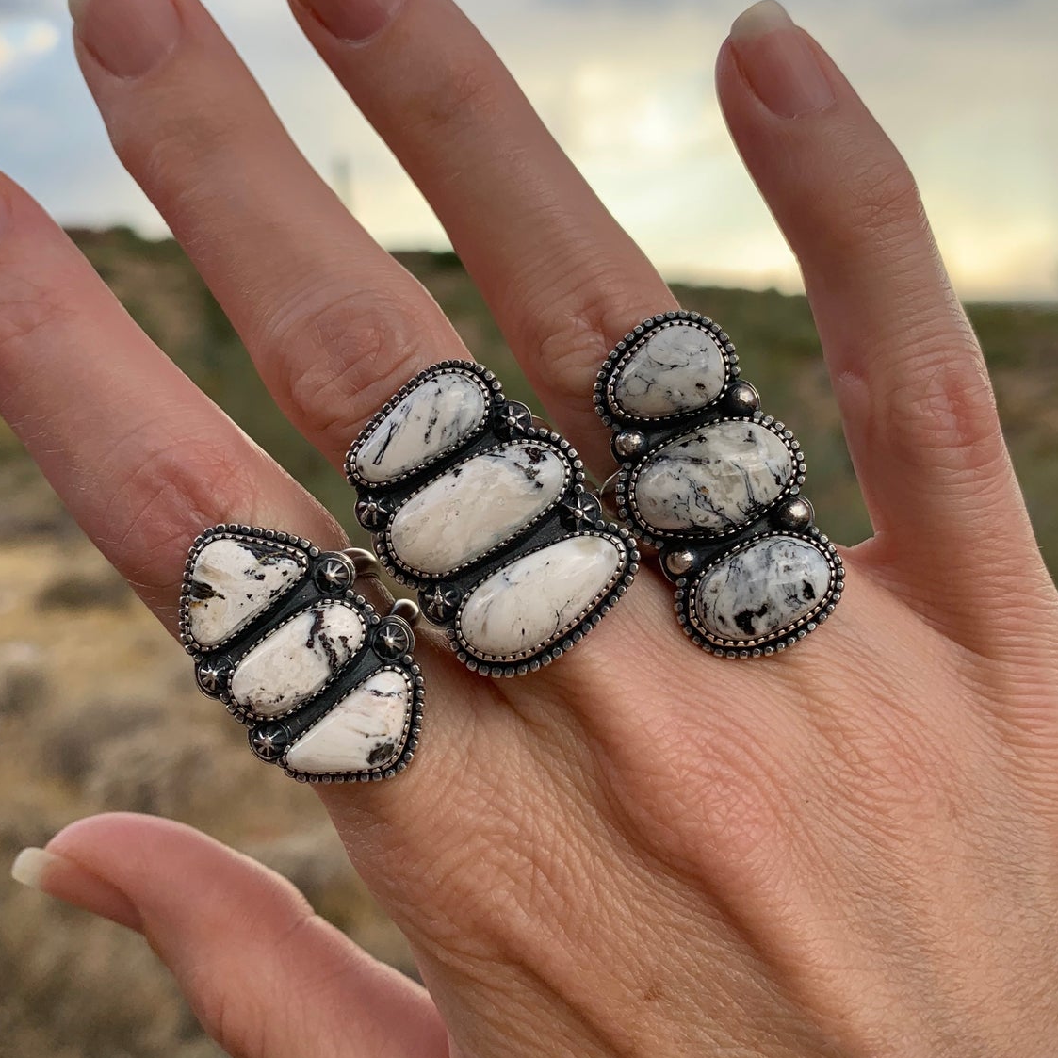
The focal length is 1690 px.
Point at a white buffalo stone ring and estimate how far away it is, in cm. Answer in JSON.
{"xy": [714, 488], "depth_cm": 16.8}
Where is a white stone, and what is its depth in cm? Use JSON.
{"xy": [477, 507], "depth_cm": 16.3}
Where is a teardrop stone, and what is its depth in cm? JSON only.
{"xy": [538, 597], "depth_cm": 16.3}
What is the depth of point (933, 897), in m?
0.178
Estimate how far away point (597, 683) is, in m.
0.171
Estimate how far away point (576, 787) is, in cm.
17.5
